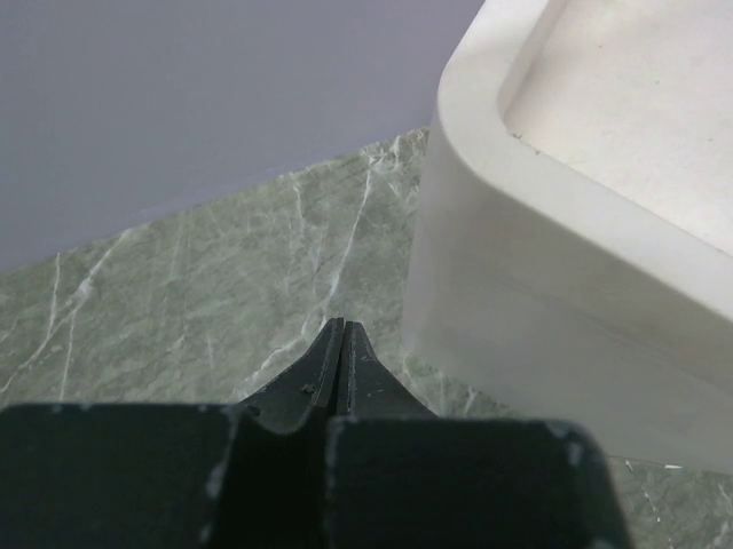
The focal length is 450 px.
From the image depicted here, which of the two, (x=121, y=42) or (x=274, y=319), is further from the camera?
(x=274, y=319)

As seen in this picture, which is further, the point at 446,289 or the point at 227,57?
the point at 227,57

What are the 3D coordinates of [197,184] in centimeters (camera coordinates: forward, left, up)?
(39.8, 14.9, 8.2)

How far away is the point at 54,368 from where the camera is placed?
37.3 centimetres

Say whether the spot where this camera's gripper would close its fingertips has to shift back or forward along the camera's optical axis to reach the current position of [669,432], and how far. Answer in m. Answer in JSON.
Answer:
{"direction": "forward", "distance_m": 0.047}

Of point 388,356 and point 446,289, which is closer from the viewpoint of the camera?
point 446,289

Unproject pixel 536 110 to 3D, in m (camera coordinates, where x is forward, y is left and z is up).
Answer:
(0.147, -0.057, 0.055)

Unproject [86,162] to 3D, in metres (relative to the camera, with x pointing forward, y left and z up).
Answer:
(0.335, 0.210, 0.086)

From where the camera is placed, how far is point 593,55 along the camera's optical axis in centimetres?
15.3

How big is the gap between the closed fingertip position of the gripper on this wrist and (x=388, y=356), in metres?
0.221

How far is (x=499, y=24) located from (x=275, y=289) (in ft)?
1.001

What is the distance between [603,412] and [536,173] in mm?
173

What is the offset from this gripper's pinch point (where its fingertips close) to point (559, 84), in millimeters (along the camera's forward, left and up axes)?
(0, -71, 83)

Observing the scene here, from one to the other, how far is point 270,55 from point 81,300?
0.266 meters

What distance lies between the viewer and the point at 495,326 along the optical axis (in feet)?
0.632

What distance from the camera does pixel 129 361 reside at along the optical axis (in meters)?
0.372

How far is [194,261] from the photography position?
15.64 inches

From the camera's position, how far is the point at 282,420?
0.071 metres

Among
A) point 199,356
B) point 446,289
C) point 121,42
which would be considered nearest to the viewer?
point 446,289

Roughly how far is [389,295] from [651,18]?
0.260 meters

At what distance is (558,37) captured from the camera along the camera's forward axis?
0.155 meters

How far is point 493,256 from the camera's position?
129mm

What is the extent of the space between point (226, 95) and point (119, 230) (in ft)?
0.574

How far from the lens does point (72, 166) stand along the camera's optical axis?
33.4 centimetres

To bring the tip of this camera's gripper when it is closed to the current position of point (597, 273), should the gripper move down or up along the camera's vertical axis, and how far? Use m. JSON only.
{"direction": "up", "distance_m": 0.019}

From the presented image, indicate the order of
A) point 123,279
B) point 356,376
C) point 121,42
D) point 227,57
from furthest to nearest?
point 123,279, point 227,57, point 121,42, point 356,376

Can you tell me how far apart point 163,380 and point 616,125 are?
1.175 ft
